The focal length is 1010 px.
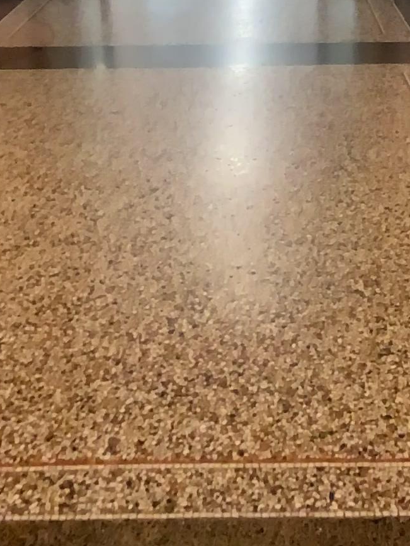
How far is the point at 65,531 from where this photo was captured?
2209mm

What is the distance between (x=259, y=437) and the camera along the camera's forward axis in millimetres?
2473

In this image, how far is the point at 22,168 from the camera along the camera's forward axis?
4166mm

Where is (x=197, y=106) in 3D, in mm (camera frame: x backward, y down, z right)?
(-4814, -799, -38)

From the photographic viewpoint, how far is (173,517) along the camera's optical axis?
7.33ft

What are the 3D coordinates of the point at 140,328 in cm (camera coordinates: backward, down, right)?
(-296, 16, -18)

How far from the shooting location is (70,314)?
10.00 ft

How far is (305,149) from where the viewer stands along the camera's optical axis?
427 cm

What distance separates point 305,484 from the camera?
2.31 m

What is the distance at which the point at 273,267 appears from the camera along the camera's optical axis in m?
3.29

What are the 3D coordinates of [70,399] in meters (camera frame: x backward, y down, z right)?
(-2.64, 0.32, -0.34)

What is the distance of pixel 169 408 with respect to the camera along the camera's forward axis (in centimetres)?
259
